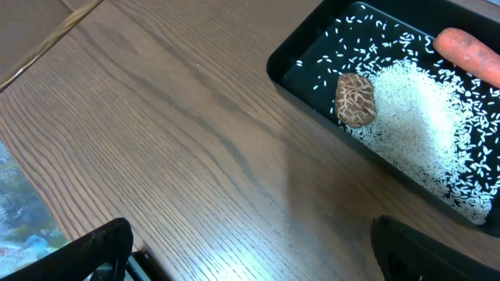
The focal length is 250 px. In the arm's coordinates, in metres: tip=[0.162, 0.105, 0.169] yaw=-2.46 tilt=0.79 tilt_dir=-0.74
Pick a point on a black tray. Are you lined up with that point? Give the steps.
Black tray: pixel (426, 16)
Where the gripper would land if it went straight down: (275, 227)
Error right in the image ≈ 0.178 m
Error up in the image ≈ 0.229 m
Image right, in the arm's axes = (cos(yaw), sin(yaw)) = (cos(-2.46), sin(-2.46)) = (-0.777, -0.630)
Image up, in the arm's axes = (-sin(yaw), cos(yaw)) = (0.630, -0.777)
Move = error right · image right + error up · image up = 0.178 · (-0.777, -0.630) + 0.229 · (0.630, -0.777) = (0.006, -0.290) m
Goal = tip + move = (0.162, 0.105) + (0.006, -0.290) = (0.168, -0.185) m
Distance to move = √(0.006² + (-0.290)²) = 0.290 m
Lined up (within 0.02 m)? 0.290 ≥ 0.02, so no
